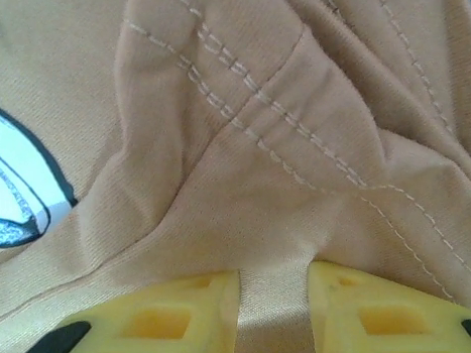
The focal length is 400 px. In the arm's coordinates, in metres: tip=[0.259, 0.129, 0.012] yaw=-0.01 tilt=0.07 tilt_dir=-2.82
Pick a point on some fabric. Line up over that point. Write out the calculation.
Fabric: pixel (301, 103)
Spot straight below the gripper: (276, 278)
Offset right in the picture ≈ 0.004 m
Offset up in the picture ≈ 0.047 m
Picture right, in the arm's axes = (cos(yaw), sin(yaw)) = (cos(-0.01), sin(-0.01)) = (1.000, -0.010)
Picture up, in the arm's axes = (-sin(yaw), cos(yaw)) = (0.010, 1.000)
Move = offset right · picture right + offset up · picture up = 0.004 · (1.000, -0.010) + 0.047 · (0.010, 1.000) = (0.004, 0.047) m
Goal = tip + move = (0.259, 0.129) + (0.004, 0.047) = (0.263, 0.176) m
Distance to move = √(0.004² + 0.047²) = 0.047 m
Lined up to begin with (within 0.02 m)? 0.047 ≥ 0.02, so no
